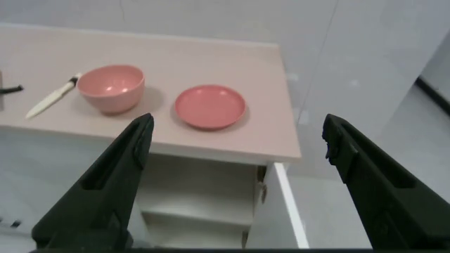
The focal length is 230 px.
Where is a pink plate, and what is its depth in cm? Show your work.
Pixel: (210, 107)
Opposite edges: (174, 107), (246, 107)
Span in the image = 246 - 174 = 72 px
True span: about 16.9 cm
Distance = focal length * true span / span in the image = 230 * 16.9 / 72 = 54.0 cm
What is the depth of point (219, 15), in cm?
86.2
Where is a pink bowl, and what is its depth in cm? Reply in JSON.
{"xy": [111, 88], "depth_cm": 58.0}
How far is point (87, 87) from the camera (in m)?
0.539
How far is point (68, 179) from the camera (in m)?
0.627
